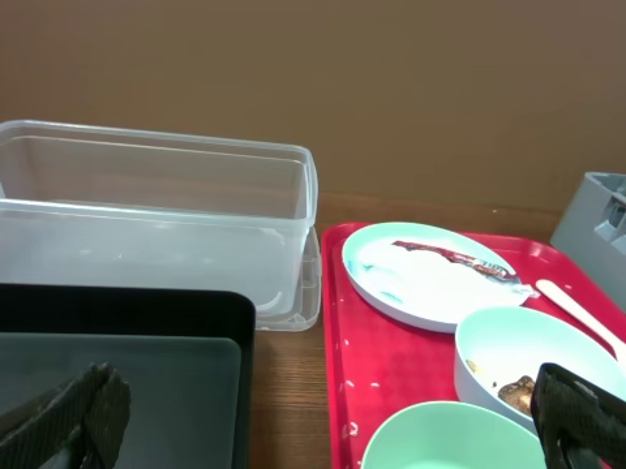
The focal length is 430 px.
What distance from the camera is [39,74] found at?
1.770 feet

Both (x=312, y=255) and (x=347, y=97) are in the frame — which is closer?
(x=312, y=255)

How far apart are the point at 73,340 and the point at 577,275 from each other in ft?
1.639

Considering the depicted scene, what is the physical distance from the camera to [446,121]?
0.582 m

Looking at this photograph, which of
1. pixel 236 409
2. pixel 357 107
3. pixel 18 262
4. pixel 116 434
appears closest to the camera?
pixel 116 434

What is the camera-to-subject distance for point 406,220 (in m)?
0.570

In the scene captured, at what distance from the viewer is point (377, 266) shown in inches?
17.76

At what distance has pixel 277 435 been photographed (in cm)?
27.4

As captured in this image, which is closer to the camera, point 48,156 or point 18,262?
point 18,262

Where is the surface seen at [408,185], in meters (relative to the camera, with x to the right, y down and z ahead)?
(0.143, -0.073, 0.625)

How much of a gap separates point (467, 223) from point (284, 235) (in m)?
0.358

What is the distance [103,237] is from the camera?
311mm

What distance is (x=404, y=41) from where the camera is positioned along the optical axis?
532 millimetres

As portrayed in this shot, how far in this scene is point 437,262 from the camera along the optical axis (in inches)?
18.49

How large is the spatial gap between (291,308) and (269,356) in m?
0.056

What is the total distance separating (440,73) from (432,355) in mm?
380

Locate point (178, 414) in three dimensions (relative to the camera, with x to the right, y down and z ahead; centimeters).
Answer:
(-8.7, 11.7, 27.8)

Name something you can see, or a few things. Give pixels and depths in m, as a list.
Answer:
- white napkin [428, 276]: 0.445 m
